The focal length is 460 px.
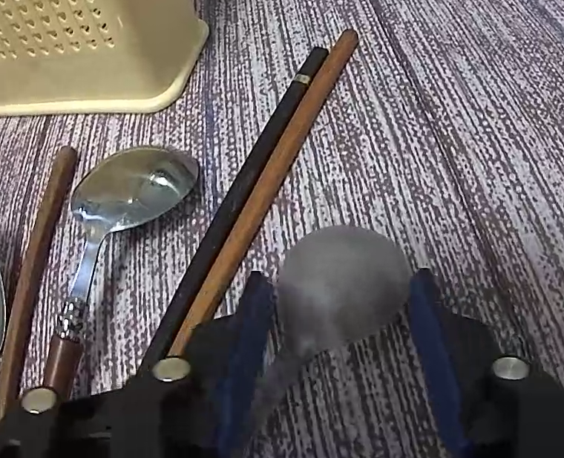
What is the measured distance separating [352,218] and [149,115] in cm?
10.0

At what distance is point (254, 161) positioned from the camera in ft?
0.52

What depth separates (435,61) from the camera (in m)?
0.17

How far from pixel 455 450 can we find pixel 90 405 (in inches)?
2.66

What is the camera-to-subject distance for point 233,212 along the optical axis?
15.0 centimetres

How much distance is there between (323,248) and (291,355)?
1.28 inches

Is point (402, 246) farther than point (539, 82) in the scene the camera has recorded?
No

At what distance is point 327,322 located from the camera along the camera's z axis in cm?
12.4

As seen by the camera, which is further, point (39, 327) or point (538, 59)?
point (538, 59)

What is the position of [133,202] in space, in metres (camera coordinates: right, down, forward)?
(-0.050, -0.008, 0.150)

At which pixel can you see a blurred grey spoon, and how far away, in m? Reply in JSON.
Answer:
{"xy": [346, 290], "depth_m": 0.125}

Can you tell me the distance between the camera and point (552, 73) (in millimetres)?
161

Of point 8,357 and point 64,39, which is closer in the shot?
point 8,357

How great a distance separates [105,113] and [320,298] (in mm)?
132

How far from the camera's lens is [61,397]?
7.7 centimetres

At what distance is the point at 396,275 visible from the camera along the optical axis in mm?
127

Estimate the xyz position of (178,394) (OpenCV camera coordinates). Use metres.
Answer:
(-0.019, 0.031, 0.079)

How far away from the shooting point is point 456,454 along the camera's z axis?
0.07 m
